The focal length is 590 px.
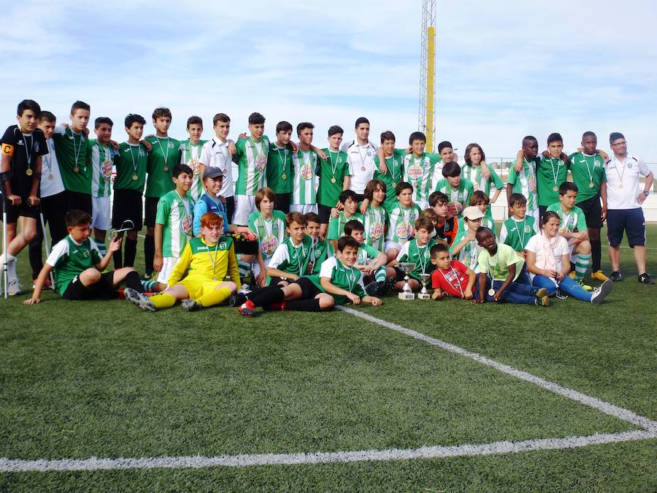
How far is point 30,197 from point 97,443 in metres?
4.47

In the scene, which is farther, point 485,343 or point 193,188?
point 193,188

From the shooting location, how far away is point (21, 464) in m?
2.52

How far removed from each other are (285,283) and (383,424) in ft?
10.7

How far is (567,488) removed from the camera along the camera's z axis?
2363 millimetres

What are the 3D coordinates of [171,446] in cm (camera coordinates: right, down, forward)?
(-72, 91, 271)

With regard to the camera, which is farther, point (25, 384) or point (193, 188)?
point (193, 188)

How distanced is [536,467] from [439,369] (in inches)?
54.9

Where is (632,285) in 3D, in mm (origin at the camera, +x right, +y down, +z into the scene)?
(4036, 523, 7879)

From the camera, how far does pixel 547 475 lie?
246 centimetres

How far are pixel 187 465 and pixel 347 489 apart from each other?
27.5 inches

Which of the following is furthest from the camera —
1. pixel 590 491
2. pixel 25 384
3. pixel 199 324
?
pixel 199 324

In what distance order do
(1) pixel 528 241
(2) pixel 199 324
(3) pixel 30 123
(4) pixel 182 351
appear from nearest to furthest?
(4) pixel 182 351
(2) pixel 199 324
(3) pixel 30 123
(1) pixel 528 241

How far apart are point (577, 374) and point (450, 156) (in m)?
5.67

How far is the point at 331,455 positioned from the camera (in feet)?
8.64

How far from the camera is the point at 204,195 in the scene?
6.77 m

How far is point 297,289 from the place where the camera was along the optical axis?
238 inches

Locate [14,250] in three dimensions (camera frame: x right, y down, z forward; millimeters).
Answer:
(-3471, 40, 6555)

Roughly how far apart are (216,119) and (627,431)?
20.8ft

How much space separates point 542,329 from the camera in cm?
514

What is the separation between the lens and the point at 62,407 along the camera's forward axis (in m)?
3.16

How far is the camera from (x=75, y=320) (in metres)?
5.28

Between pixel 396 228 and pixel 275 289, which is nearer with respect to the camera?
pixel 275 289
